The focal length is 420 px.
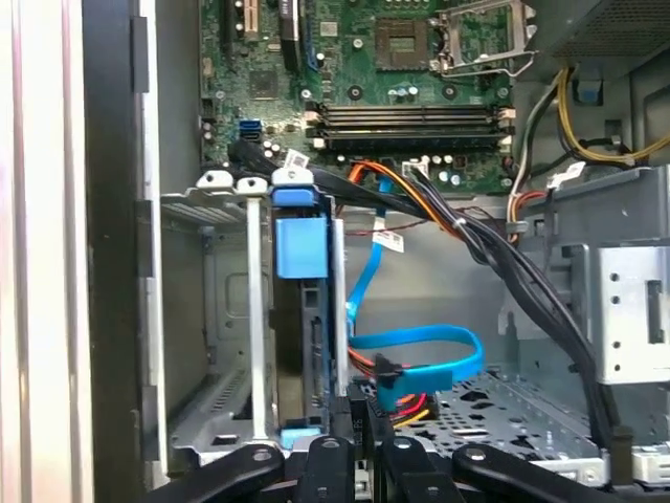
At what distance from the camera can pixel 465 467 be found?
0.106 m

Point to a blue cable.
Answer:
[427, 376]

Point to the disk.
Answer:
(300, 246)

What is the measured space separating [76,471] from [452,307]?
1.097 ft

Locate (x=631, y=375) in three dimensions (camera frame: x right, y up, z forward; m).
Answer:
(0.133, -0.053, 0.183)

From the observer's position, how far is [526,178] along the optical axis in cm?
32.4

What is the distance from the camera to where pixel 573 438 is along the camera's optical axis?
0.209 metres

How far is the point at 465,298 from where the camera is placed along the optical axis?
34.5cm

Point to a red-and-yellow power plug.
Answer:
(403, 403)

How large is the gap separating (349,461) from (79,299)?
1.019ft

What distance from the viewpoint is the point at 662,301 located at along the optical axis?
0.184m

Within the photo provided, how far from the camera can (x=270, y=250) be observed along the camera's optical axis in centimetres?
18.7

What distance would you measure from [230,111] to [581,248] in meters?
0.260

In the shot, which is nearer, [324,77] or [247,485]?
[247,485]

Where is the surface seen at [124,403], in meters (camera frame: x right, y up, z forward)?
(-0.083, -0.058, 0.163)

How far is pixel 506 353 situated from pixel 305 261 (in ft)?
0.784

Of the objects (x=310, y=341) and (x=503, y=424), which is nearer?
(x=310, y=341)

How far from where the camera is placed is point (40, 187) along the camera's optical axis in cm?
33.4

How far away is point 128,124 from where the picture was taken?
0.164m

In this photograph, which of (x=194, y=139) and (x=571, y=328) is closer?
(x=571, y=328)
